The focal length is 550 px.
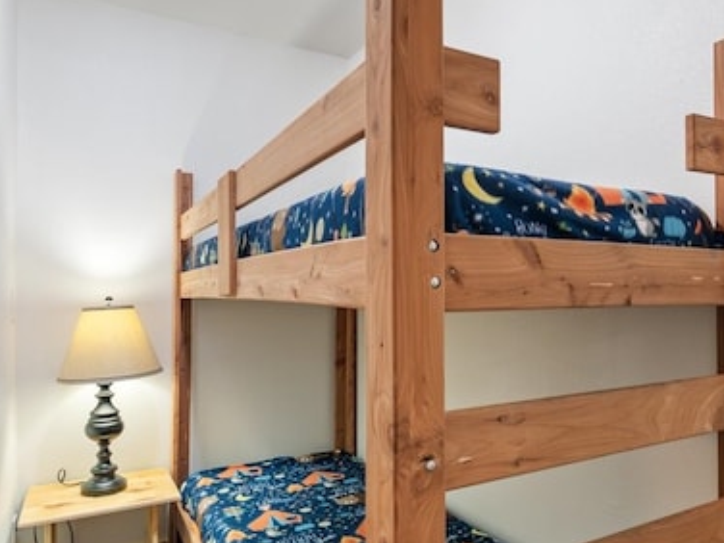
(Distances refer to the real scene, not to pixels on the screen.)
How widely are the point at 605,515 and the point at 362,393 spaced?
1505mm

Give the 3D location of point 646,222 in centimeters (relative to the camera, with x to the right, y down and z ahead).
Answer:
(56, -10, 105)

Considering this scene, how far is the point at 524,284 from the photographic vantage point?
852mm

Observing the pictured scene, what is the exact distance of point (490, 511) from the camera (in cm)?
189

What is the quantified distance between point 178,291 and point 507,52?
1732 millimetres

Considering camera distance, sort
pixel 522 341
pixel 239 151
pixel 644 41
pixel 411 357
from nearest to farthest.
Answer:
pixel 411 357 → pixel 644 41 → pixel 522 341 → pixel 239 151

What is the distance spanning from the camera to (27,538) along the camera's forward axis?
2.37 metres

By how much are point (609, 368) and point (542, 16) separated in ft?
3.75

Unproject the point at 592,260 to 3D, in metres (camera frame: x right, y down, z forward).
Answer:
(0.40, -0.02, 0.92)

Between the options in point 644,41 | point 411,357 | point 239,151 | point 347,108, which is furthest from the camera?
point 239,151

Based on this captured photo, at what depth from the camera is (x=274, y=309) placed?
2.79 metres

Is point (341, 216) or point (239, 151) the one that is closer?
point (341, 216)

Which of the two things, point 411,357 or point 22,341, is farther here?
point 22,341

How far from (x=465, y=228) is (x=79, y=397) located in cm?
220

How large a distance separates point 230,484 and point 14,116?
5.72 ft

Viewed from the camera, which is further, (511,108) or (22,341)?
(22,341)

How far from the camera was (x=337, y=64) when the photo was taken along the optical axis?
119 inches

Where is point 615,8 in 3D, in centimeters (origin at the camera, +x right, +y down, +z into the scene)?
(72, -74, 153)

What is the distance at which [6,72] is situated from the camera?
2.04 metres

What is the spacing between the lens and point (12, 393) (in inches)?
89.5

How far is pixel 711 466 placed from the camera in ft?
4.10

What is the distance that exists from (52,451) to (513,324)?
78.5 inches

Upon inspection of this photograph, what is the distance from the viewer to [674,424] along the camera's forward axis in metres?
1.04
